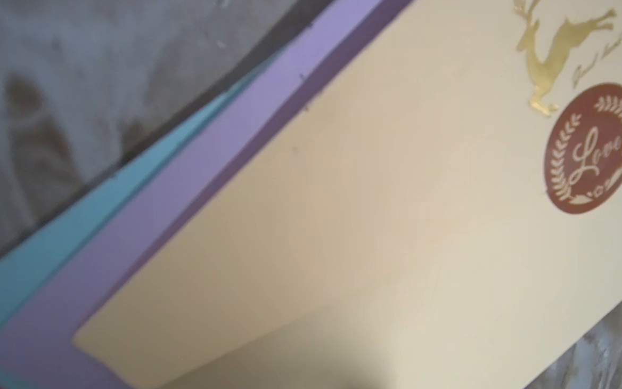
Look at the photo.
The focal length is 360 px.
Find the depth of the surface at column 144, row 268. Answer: 7.2 cm
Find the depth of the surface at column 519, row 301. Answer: 9.9 cm
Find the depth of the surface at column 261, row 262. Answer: 7.5 cm
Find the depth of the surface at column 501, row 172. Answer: 8.7 cm
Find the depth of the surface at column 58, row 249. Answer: 6.9 cm
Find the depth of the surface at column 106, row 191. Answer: 7.0 cm
